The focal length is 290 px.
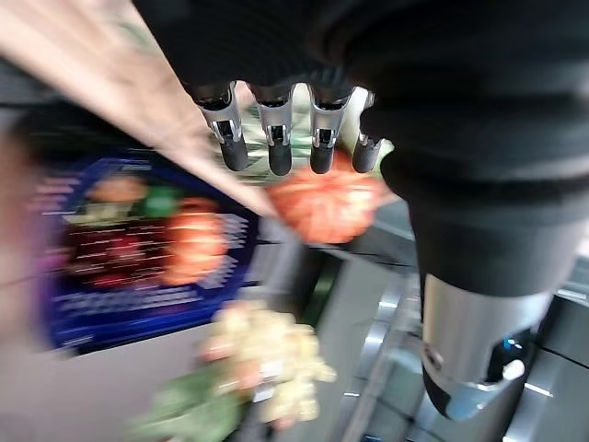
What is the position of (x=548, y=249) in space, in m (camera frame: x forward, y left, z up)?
(0.054, -0.046, -0.002)

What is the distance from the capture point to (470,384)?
3.13 inches

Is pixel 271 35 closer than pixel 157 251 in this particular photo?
Yes

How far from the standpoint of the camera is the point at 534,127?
0.144ft

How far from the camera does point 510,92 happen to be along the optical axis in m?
0.043

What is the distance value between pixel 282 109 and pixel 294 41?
7.5cm

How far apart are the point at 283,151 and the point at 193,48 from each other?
0.347 ft

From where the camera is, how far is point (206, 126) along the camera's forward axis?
378 mm

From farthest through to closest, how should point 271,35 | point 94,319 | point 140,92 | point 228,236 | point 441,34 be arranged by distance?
point 228,236
point 94,319
point 140,92
point 271,35
point 441,34

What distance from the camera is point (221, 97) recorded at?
10.8 cm

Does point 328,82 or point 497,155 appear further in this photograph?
point 328,82

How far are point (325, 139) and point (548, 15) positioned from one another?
11.7 cm

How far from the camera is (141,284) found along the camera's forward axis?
0.570m

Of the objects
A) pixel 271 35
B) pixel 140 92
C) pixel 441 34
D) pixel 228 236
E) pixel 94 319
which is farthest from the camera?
pixel 228 236

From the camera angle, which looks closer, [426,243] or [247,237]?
[426,243]

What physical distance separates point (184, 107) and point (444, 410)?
0.391m

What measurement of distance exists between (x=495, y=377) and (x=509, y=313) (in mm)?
24

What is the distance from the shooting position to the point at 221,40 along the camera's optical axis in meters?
0.066

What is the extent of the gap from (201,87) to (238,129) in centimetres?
4.7

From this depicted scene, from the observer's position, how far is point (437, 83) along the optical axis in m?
0.048

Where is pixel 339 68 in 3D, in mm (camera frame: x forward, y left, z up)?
(61, -8, 36)

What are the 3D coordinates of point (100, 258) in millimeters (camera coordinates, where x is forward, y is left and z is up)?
(509, 350, -32)

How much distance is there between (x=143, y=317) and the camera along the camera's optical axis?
0.547 metres
